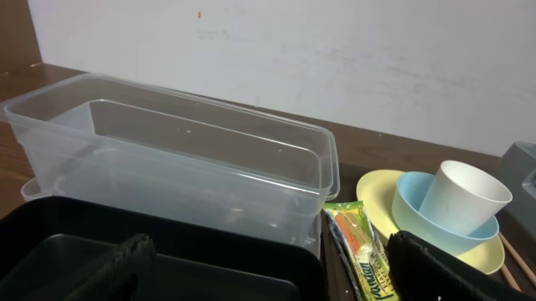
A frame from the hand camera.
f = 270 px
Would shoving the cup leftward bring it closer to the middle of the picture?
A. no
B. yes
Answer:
B.
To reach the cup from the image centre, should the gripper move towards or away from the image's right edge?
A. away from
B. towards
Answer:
B.
